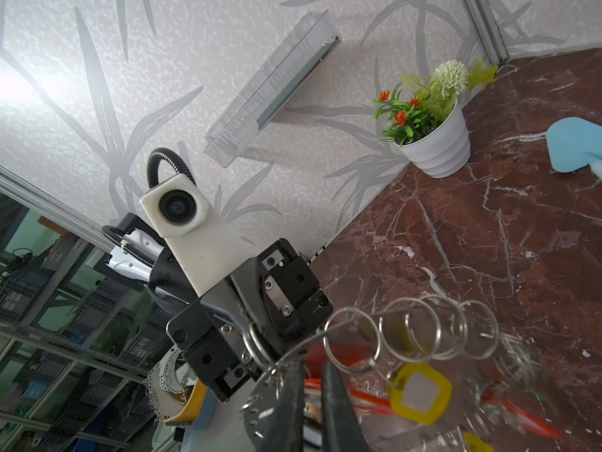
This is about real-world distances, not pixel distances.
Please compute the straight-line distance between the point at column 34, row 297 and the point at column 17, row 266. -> It comes to 24.3 centimeters.
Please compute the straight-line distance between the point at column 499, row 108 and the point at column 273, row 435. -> It comes to 69.6 centimeters.
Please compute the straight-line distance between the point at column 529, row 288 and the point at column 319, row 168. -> It comes to 52.2 centimeters.
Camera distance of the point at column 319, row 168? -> Depth: 71.9 centimeters.
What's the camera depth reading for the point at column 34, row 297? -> It's 196.4 centimeters away.
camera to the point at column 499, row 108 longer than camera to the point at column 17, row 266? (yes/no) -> No
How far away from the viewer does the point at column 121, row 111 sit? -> 59.8 centimeters or so.
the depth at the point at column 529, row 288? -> The point at column 529, row 288 sits about 31.4 centimeters away.
